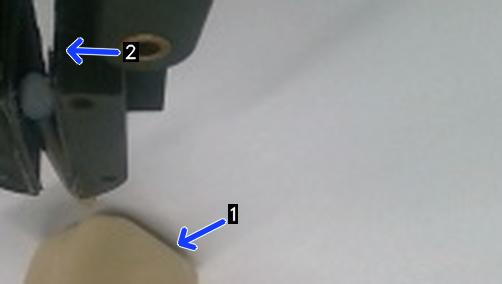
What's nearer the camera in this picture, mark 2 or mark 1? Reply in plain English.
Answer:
It looks like mark 2 is nearer.
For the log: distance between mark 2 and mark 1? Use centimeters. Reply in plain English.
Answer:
~29.0 cm
